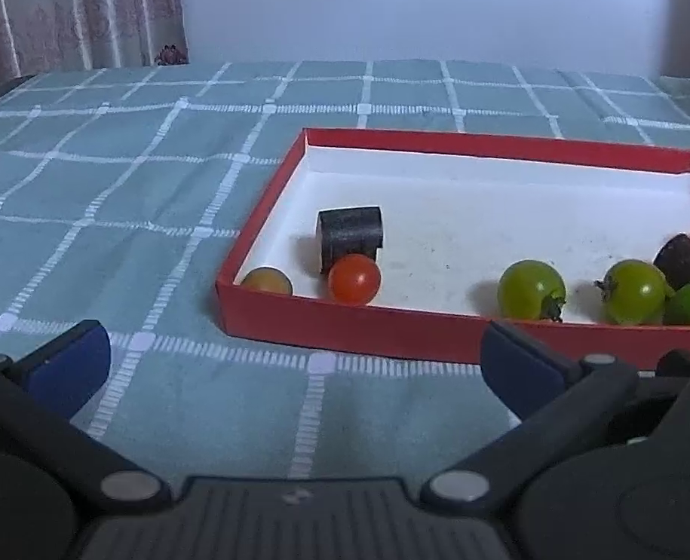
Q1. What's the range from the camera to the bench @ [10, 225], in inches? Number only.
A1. 13.9

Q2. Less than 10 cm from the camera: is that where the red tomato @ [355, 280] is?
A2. No.

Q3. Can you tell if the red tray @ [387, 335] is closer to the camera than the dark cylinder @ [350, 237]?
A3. Yes.

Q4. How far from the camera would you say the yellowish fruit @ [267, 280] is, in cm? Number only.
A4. 26.9

